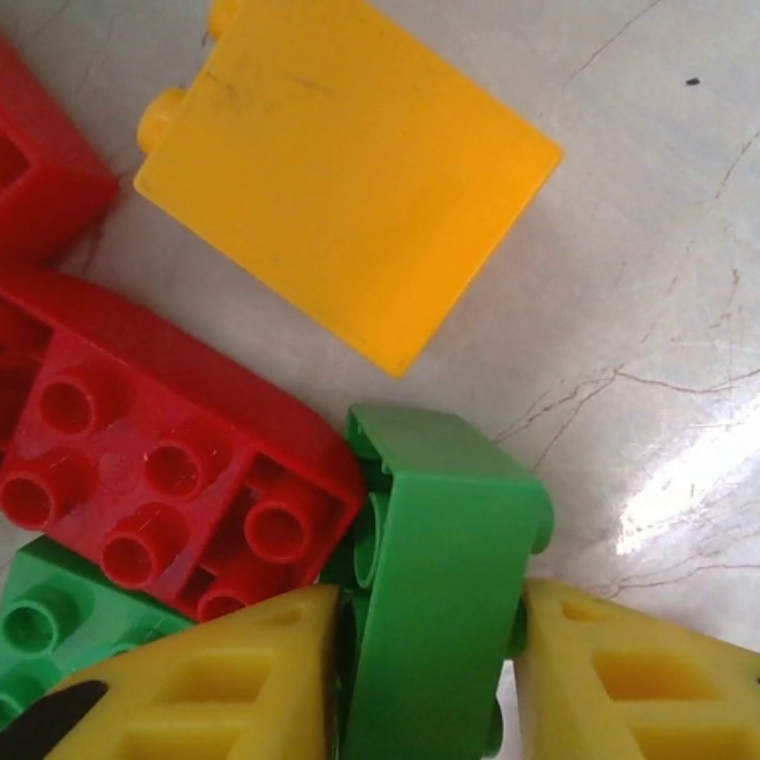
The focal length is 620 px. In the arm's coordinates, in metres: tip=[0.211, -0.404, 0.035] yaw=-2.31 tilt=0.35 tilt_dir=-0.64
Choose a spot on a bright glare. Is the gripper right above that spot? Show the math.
Bright glare: at (711, 461)
Where the gripper would land: (430, 617)
Offset right in the image: about 0.046 m
Offset up in the image: about 0.021 m
Image right, in the arm's axes = (cos(yaw), sin(yaw)) = (cos(-2.31), sin(-2.31)) = (-0.674, -0.739)
Image up, in the arm's axes = (-sin(yaw), cos(yaw)) = (0.739, -0.674)
Move = offset right * image right + offset up * image up = 0.046 * (-0.674, -0.739) + 0.021 * (0.739, -0.674) = (-0.015, -0.048) m
Target = tip + move = (0.211, -0.404) + (-0.015, -0.048) = (0.196, -0.452) m
Distance to move = sqrt((-0.015)^2 + (-0.048)^2) = 0.050 m
Lined up (within 0.02 m)? 0.050 >= 0.02, so no
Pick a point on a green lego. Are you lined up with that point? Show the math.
Green lego: at (442, 523)
Where the gripper would land: (430, 617)
Offset right in the image: about 0.002 m
Offset up in the image: about 0.020 m
Image right, in the arm's axes = (cos(yaw), sin(yaw)) = (cos(-2.31), sin(-2.31)) = (-0.674, -0.739)
Image up, in the arm's axes = (-sin(yaw), cos(yaw)) = (0.739, -0.674)
Move = offset right * image right + offset up * image up = 0.002 * (-0.674, -0.739) + 0.020 * (0.739, -0.674) = (0.013, -0.015) m
Target = tip + move = (0.211, -0.404) + (0.013, -0.015) = (0.224, -0.419) m
Distance to move = sqrt(0.013^2 + (-0.015)^2) = 0.01985 m
Lined up (within 0.02 m)? 0.01985 < 0.02, so yes
